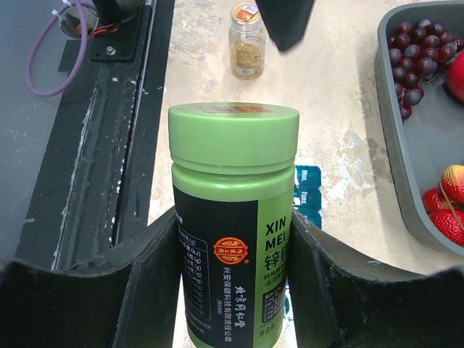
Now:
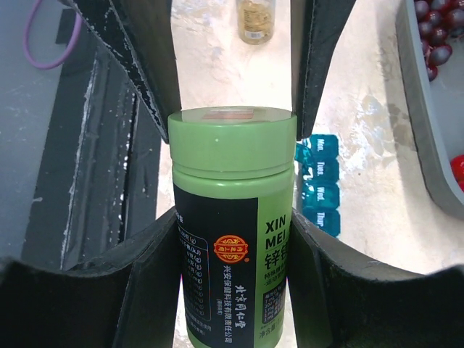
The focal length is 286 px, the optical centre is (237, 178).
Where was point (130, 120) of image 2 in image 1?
[125, 146]
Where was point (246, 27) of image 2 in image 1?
[238, 64]
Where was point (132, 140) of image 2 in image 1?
[126, 165]
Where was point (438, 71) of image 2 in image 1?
[412, 110]
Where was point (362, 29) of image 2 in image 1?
[344, 69]
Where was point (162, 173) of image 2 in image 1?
[153, 198]
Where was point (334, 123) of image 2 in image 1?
[318, 155]
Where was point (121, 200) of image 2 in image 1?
[112, 223]
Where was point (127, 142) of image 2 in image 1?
[121, 167]
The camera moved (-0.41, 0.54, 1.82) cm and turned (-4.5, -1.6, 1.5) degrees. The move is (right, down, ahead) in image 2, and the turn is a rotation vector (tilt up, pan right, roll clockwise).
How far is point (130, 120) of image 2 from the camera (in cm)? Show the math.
Same point in image 1: (125, 146)
Lens distortion: small
With the camera's turn undone = (125, 146) rotated by (4.5, 1.6, -1.5) degrees = (132, 126)
Shift in y = 126 - 120 = 6 px, too small to triangulate
Depth ~ 37.2 cm
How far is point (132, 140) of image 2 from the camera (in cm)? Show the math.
Same point in image 1: (126, 165)
Lens distortion: small
With the camera's turn undone = (126, 165) rotated by (4.5, 1.6, -1.5) degrees = (134, 145)
Shift in y = 145 - 140 = 5 px, too small to triangulate
Depth ~ 36.9 cm
